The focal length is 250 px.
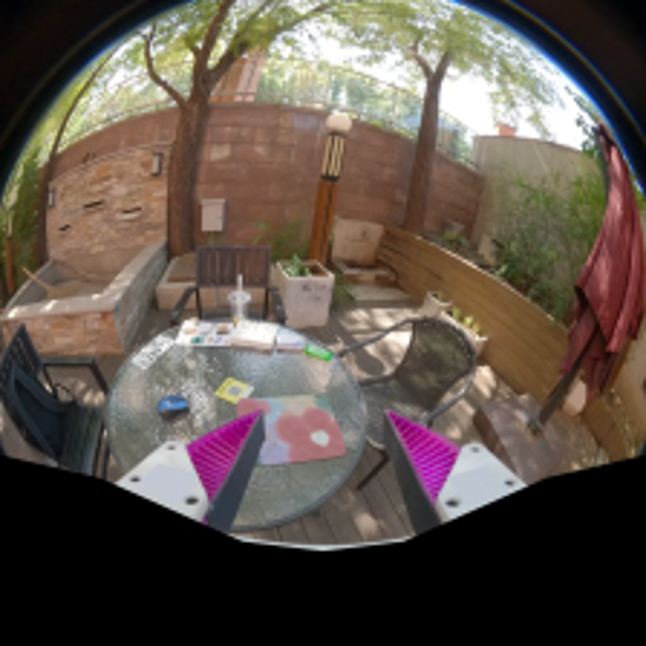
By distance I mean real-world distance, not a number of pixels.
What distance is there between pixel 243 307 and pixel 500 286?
236.5cm

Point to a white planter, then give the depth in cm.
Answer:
(304,289), 210.2 cm

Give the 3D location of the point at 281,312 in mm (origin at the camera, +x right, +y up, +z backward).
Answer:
(-204, 45, -1211)

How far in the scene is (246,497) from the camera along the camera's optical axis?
412 mm

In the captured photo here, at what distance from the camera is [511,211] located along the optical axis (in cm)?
335.7

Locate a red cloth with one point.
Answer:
(612,275)

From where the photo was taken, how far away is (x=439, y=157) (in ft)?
11.564

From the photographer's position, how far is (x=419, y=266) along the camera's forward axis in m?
3.187

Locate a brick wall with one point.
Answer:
(260,174)

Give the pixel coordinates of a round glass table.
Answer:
[203,425]

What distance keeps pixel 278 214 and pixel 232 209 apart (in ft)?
2.256

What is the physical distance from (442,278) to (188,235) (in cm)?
338.7

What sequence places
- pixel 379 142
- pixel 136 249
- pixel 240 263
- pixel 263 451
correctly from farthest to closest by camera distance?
pixel 379 142, pixel 136 249, pixel 240 263, pixel 263 451

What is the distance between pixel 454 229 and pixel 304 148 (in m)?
2.952

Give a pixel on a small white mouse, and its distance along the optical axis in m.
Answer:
[318, 439], 0.576 m

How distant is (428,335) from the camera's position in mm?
1198

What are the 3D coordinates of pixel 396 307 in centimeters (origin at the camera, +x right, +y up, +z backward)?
(92.0, 19.0, -309.0)

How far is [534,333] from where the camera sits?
1693mm

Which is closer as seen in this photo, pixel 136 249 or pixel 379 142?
pixel 136 249

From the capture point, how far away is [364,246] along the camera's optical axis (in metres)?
3.917

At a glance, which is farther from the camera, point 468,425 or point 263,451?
point 468,425

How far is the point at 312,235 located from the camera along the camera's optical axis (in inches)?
99.64
